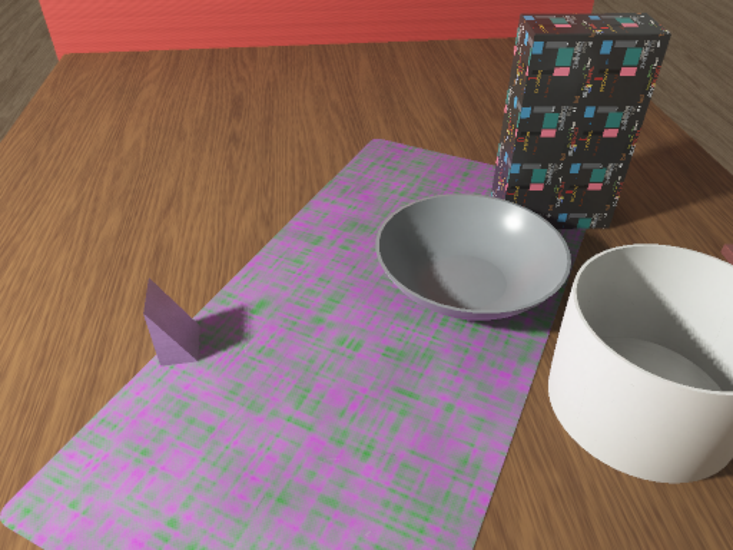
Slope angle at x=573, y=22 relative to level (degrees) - 0 deg
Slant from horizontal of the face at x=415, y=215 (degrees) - 58 deg
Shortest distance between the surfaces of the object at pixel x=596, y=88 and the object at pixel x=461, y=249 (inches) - 0.4 inches
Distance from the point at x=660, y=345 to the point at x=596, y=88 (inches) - 8.7 inches
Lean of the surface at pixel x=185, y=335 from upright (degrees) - 27 deg
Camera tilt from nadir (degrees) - 50 deg
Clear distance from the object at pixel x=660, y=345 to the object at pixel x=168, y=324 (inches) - 10.6 inches
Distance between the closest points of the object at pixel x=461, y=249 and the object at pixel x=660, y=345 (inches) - 0.9 inches
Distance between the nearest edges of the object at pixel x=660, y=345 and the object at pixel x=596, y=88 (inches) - 5.8 inches
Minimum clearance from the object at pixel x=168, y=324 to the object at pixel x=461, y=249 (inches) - 6.3 inches
